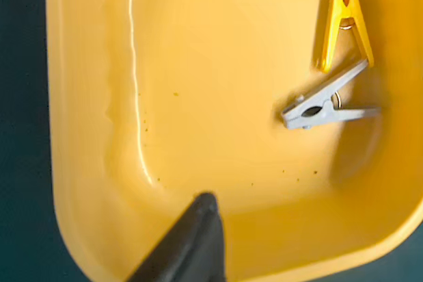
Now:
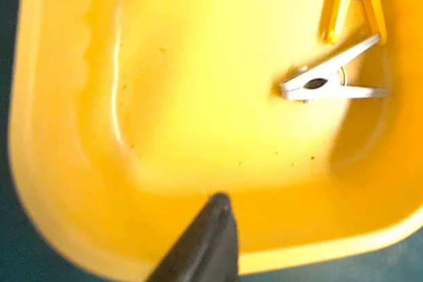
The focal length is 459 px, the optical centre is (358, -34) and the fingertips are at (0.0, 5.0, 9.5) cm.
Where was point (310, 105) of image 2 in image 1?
[309, 130]
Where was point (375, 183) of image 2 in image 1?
[370, 195]
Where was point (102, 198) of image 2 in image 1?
[136, 232]
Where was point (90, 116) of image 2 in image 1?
[119, 160]
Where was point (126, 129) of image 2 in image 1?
[151, 165]
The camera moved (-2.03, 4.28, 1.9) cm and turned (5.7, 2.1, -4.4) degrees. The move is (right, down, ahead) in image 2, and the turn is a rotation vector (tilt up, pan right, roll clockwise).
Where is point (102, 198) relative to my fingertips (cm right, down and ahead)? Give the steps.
Match in image 1: (136, 232)
Lens distortion: small, but non-square pixels can throw off triangulation
Depth by eye ≈ 17.5 cm
Right of the camera ≈ -9.8 cm
Down from the camera ≈ 8.3 cm
From the fingertips = (right, down, depth) - fingertips = (-9.8, 8.3, 17.5) - (0.0, 5.0, 9.5) = (-9.8, 3.3, 8.0) cm
Between the fingers? no
